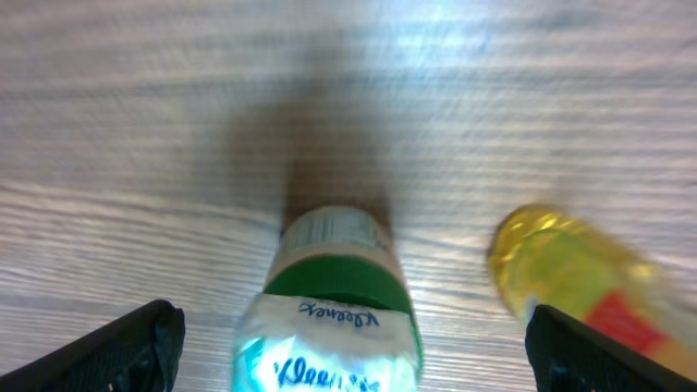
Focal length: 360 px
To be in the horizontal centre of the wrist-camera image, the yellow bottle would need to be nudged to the left.
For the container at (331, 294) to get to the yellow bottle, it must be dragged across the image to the right.
